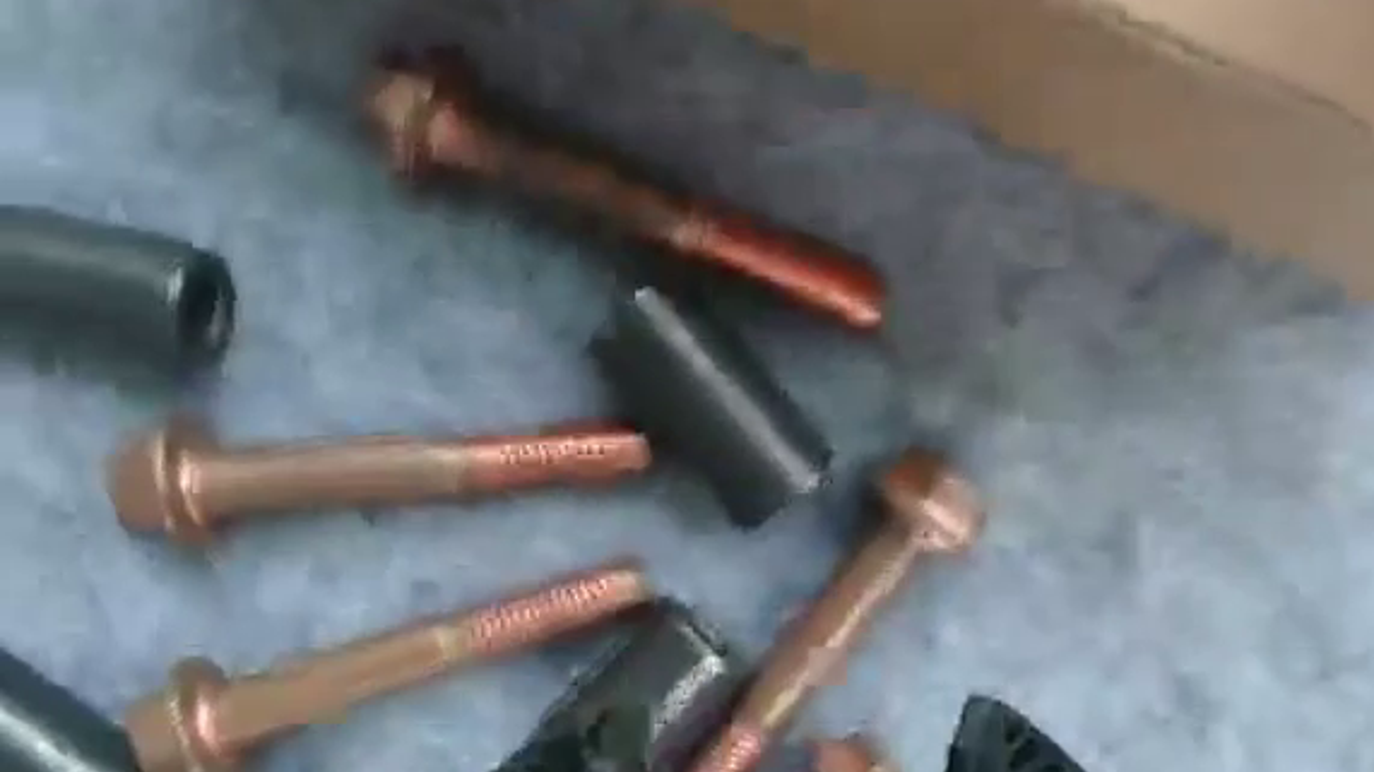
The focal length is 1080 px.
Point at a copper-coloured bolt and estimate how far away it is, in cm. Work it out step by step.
Location: (174, 482)
Endpoints: (109, 479), (609, 479)
Apparent size = 609 - 109 = 500 px
Physical size: about 6.7 cm
Depth = focal length * physical size / apparent size = 1080 * 6.7 / 500 = 14.5 cm
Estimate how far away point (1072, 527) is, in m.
0.161
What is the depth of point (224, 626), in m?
0.163
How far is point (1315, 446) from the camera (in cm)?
15.9
